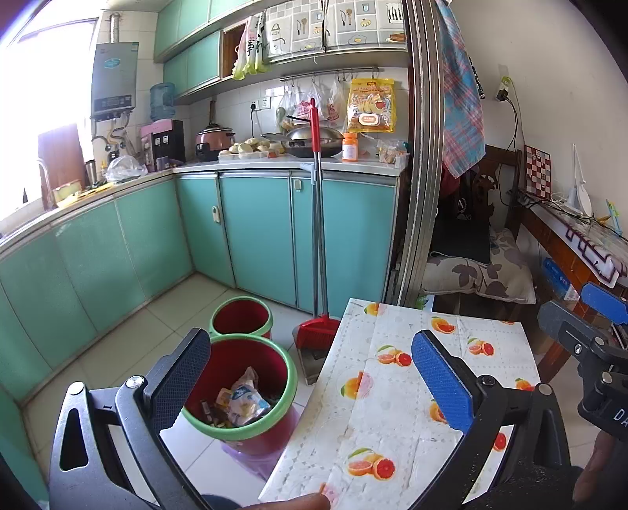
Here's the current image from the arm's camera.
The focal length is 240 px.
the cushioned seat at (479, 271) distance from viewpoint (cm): 72
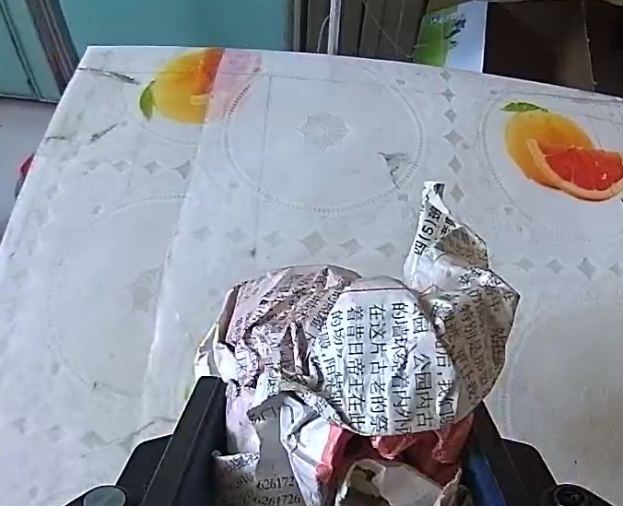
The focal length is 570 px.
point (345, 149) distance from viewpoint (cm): 26
